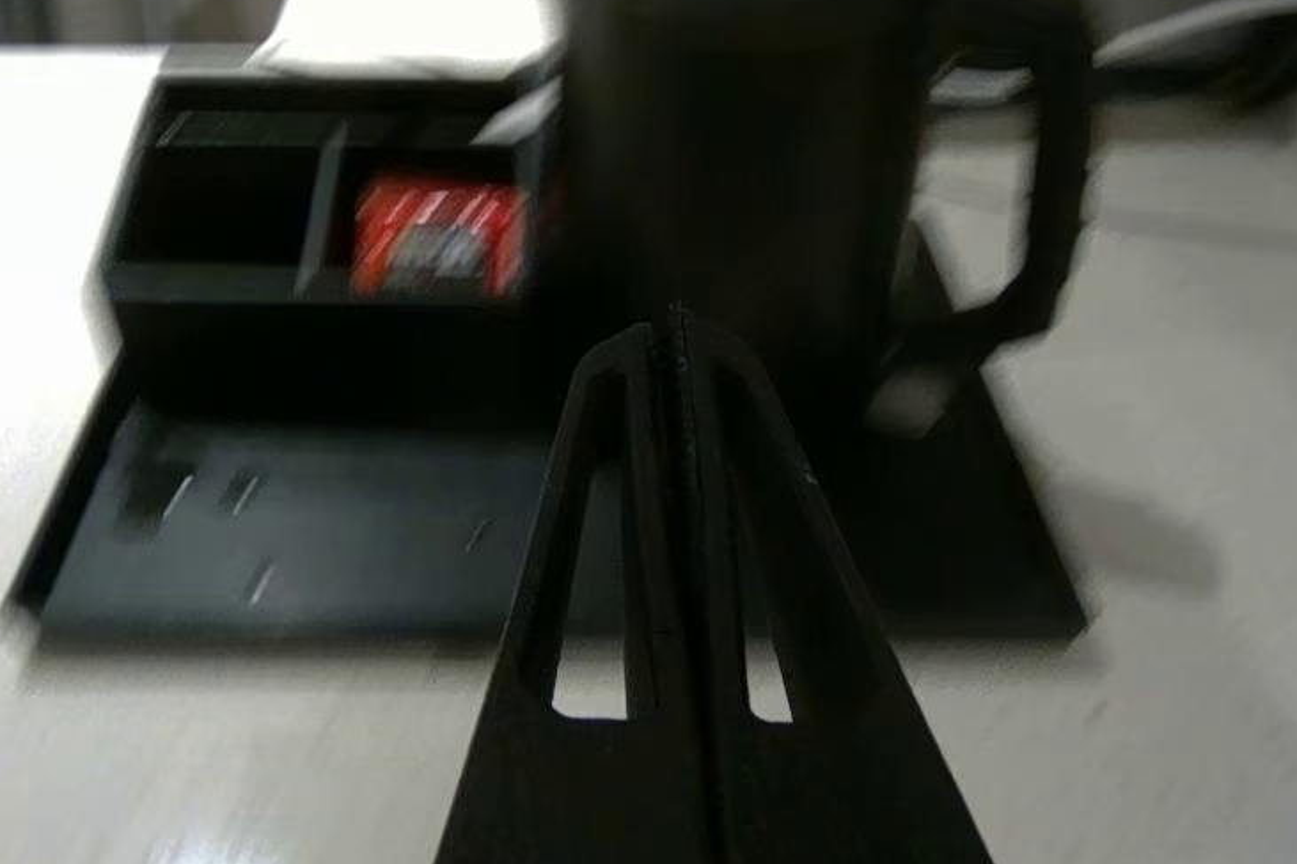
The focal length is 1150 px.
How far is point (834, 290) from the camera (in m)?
0.38
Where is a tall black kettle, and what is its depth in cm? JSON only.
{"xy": [769, 15], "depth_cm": 31.1}
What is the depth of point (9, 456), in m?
0.43
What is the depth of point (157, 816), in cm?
33.0
